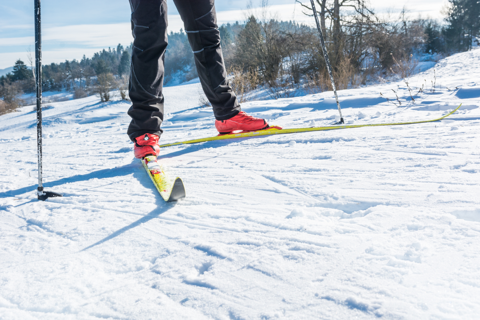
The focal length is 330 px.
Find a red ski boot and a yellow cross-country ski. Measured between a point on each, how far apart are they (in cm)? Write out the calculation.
Red ski boot: at (241, 124), depth ≈ 169.8 cm
Yellow cross-country ski: at (296, 129), depth ≈ 162.5 cm
Gap in the image plane ≈ 27.2 cm
Depth gap = 169.8 − 162.5 = 7.3 cm
Total distance = √(gap in the image plane² + depth gap²) = √(27.2² + 7.3²) = 28.2 cm
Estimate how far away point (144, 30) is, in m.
1.307
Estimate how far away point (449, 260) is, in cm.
66.0
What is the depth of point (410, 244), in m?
0.704
